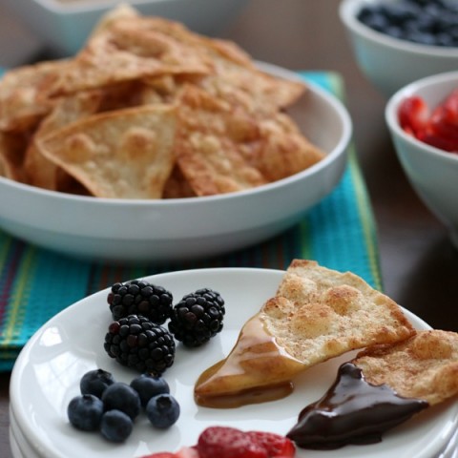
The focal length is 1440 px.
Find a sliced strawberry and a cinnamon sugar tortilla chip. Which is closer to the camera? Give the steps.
Sliced strawberry: at (413, 114), depth ≈ 69.5 cm
Cinnamon sugar tortilla chip: at (303, 330), depth ≈ 51.9 cm
Depths: 51.9 < 69.5
Closer: cinnamon sugar tortilla chip
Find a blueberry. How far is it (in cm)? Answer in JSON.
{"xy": [85, 412], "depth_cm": 48.5}
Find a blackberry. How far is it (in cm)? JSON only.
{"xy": [140, 344], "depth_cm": 51.6}
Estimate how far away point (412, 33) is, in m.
0.823
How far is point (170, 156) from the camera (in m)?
0.669
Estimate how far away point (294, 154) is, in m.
0.687
